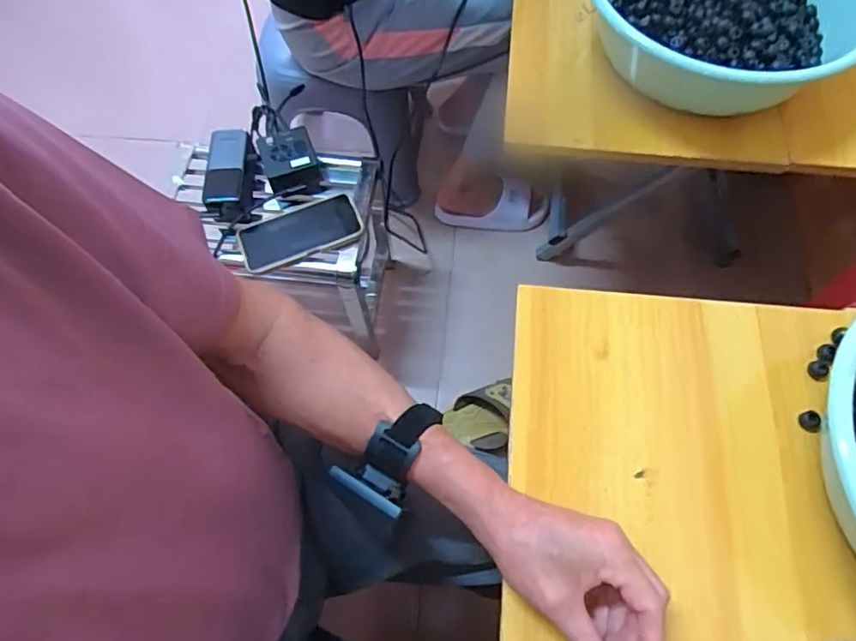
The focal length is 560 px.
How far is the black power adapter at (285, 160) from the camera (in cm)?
80.1
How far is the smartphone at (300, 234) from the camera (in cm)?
78.4
